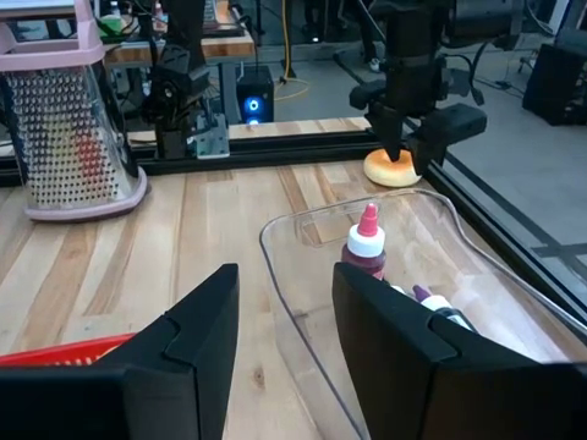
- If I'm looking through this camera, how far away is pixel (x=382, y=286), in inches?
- 3.6 inches
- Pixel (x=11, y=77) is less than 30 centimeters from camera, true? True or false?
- false
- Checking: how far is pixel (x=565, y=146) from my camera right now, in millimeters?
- 2731 millimeters
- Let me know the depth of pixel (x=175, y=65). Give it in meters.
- 0.508 meters
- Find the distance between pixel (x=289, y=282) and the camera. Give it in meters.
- 0.411 meters
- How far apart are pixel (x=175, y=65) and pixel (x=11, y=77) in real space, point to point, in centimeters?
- 19.0 centimeters
